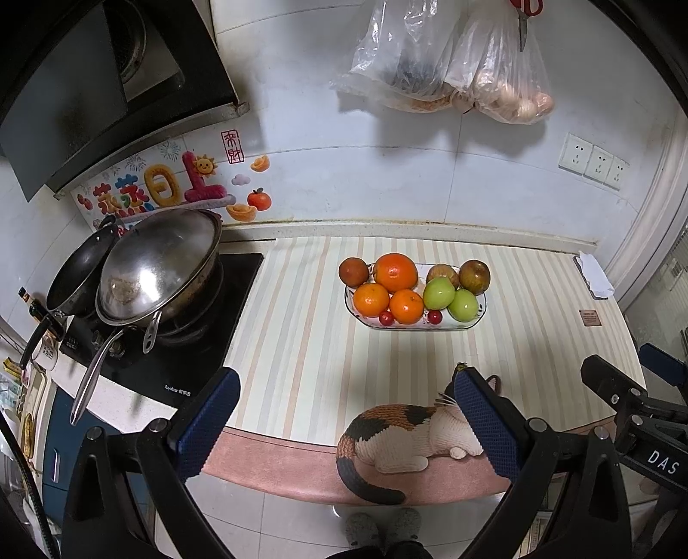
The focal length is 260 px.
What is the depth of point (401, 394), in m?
0.40
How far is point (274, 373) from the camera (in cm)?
43.1
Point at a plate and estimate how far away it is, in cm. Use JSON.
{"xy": [447, 323], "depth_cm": 45.8}
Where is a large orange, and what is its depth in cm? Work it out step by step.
Pixel: (395, 270)
Edges: (373, 277), (415, 267)
Apparent span = sqrt((415 - 373)^2 + (277 - 267)^2) = 43 px
Physical span ≈ 7.9 cm
Depth = focal length * physical span / apparent span = 260 * 7.9 / 43 = 47.8 cm
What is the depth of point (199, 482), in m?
0.85
